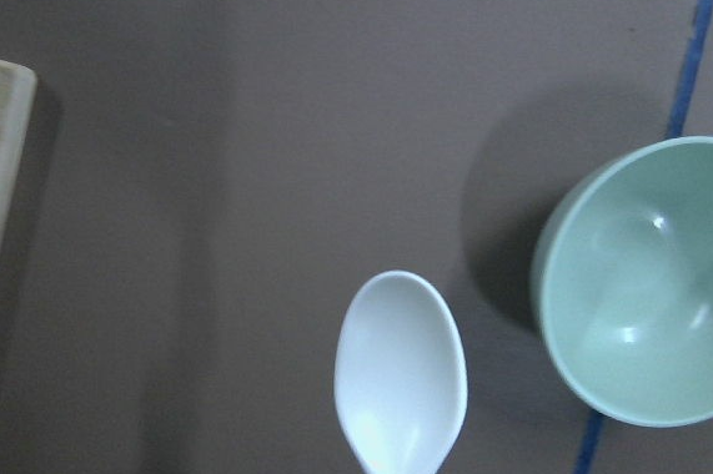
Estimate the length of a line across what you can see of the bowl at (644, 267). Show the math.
Actual span ≈ 12.7 cm
Edges: (643, 147), (643, 425)
Span in the image = 425 - 147 = 278 px
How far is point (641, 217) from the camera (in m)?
0.306
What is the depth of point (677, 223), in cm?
30.4
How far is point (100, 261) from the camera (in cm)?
28.8
